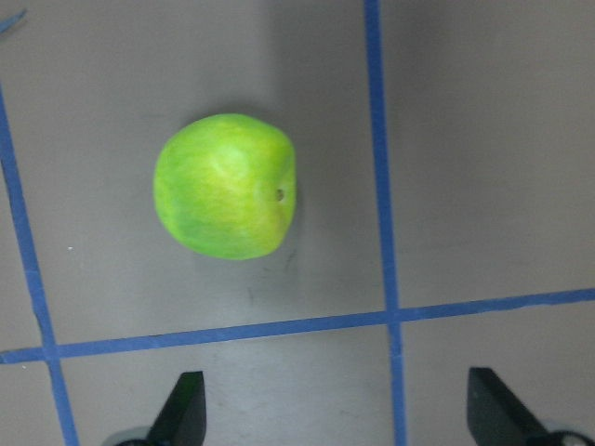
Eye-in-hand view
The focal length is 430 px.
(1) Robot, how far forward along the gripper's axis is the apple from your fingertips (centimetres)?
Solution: 6.7 centimetres in the pointing direction.
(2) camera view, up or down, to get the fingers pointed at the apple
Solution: Shift up.
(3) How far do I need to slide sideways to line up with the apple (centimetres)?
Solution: Should be 4.9 centimetres to the left.
